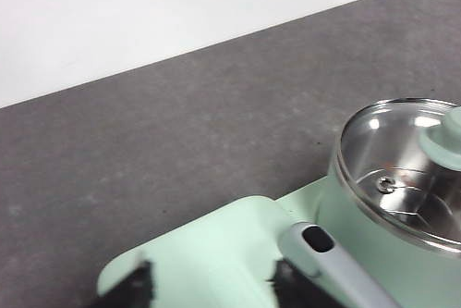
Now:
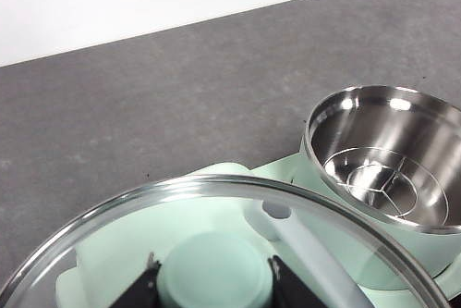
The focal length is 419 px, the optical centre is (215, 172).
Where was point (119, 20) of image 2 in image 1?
[120, 53]
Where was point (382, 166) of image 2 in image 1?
[412, 188]
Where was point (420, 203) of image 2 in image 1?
[456, 225]
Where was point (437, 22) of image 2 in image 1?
[437, 34]
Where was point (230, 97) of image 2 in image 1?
[240, 123]
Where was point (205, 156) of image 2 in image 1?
[222, 187]
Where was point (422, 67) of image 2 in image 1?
[430, 80]
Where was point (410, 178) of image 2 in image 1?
[444, 199]
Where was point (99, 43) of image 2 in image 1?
[101, 76]
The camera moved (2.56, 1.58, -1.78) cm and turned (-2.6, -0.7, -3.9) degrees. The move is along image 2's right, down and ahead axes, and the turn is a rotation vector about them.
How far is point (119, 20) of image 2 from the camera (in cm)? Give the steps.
Match in image 1: (120, 53)
Lens distortion: small
Corrected for the turn = (120, 53) rotated by (2.6, 0.7, 3.9) degrees = (133, 26)
Shift in x = 133 − 119 = 14 px
Pixels from centre = 133 − 215 = -82 px
Depth = (focal length × move right − pixels from centre × move ahead) ÷ shift = (419 × 2.56 − (-82) × (-1.78)) ÷ 14 = (1072.64 − 145.96) ÷ 14 = 926.68 ÷ 14 = 66.2 cm
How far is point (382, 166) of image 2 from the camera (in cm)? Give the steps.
Match in image 1: (412, 188)
Lens distortion: small
Corrected for the turn = (412, 188) rotated by (2.6, 0.7, 3.9) degrees = (417, 183)
Shift in x = 417 − 382 = 35 px
Pixels from centre = 417 − 215 = 202 px
Depth = (focal length × move right − pixels from centre × move ahead) ÷ shift = (419 × 2.56 − 202 × (-1.78)) ÷ 35 = (1072.64 − (-359.56)) ÷ 35 = 1432.2 ÷ 35 = 40.9 cm
